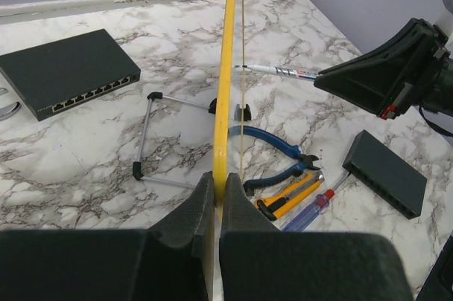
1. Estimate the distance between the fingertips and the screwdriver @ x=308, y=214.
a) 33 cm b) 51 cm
a
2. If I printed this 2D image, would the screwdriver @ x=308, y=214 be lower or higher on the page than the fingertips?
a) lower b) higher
a
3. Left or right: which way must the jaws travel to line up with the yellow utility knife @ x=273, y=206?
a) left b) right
b
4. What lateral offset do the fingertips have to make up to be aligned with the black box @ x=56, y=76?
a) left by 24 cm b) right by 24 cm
a
